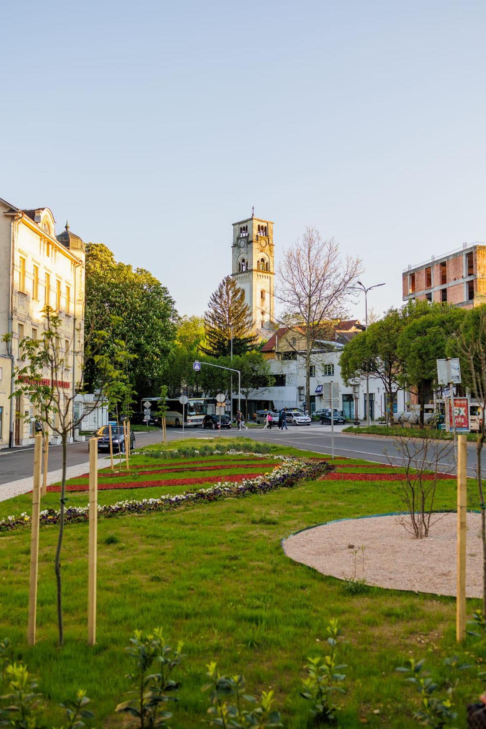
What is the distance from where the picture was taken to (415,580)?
6.75 meters

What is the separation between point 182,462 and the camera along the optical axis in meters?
23.5

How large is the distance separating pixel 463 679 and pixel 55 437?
123 ft

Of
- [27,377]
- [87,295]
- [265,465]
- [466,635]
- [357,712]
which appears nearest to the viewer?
[357,712]

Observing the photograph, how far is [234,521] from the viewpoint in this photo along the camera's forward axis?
10.5m

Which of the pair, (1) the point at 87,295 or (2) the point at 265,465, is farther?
(1) the point at 87,295

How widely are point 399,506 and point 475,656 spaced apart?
7073mm

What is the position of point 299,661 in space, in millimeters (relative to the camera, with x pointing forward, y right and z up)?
(4648, 421, -2214)

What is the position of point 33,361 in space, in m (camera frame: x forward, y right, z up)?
(6.92, -2.32, 0.04)

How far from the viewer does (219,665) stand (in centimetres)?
457

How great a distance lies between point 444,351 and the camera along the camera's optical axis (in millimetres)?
37656

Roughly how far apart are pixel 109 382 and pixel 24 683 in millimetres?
3439

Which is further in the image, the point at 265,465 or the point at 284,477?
the point at 265,465

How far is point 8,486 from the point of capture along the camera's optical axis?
54.3 feet

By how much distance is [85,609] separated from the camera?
19.7 feet

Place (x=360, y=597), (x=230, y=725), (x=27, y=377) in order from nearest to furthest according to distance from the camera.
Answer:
(x=230, y=725) → (x=360, y=597) → (x=27, y=377)

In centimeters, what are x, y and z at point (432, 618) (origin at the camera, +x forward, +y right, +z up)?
(553, 168, -226)

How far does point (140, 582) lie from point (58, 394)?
2398 millimetres

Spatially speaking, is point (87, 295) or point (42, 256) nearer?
point (42, 256)

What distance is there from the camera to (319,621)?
5453 millimetres

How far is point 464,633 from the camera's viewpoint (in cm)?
491

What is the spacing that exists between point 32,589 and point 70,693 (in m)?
1.10

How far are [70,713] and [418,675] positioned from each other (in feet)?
6.56
